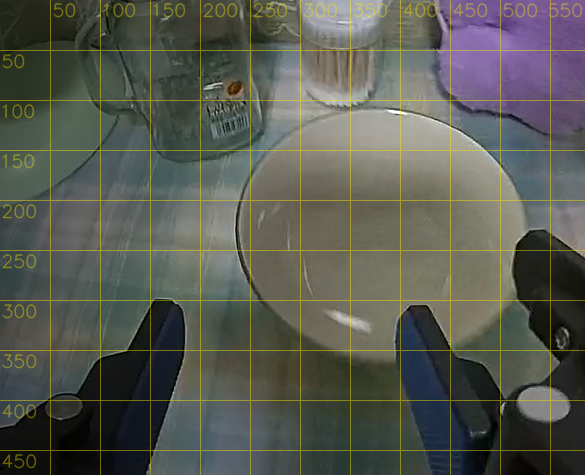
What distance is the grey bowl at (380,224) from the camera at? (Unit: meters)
0.252 m.
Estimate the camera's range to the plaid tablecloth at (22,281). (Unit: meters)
0.282 m.
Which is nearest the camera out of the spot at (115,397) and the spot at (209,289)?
The spot at (115,397).
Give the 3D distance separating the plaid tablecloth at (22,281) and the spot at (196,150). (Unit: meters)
0.141 m.
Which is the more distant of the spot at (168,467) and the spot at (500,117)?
The spot at (500,117).
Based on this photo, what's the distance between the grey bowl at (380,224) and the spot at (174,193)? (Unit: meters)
0.134 m.
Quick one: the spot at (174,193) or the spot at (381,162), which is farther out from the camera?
The spot at (174,193).
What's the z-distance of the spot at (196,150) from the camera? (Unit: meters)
0.308 m.
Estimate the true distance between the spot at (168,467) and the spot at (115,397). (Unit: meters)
0.166 m.
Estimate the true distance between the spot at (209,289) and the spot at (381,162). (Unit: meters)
0.115 m.
